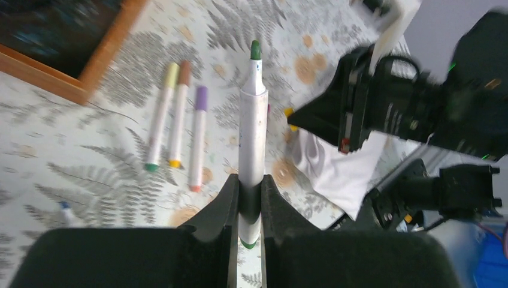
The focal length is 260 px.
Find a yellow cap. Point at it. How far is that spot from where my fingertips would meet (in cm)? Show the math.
Where the fingertips would meet: at (250, 180), depth ≈ 14.9 cm
Yellow cap: at (174, 68), depth ≈ 29.1 cm
Forward = object depth − fingertip depth = 29.1 − 14.9 = 14.2 cm
Right of the fingertips ≈ -8.9 cm
Down from the fingertips ≈ -10.7 cm
Total distance = √(forward² + right² + down²) = √(14.2² + (-8.9)² + (-10.7)²) = 19.9 cm
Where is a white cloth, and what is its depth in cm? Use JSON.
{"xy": [337, 171], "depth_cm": 38.8}
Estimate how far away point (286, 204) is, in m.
0.098
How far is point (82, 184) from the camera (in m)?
0.235
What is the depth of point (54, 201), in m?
0.222
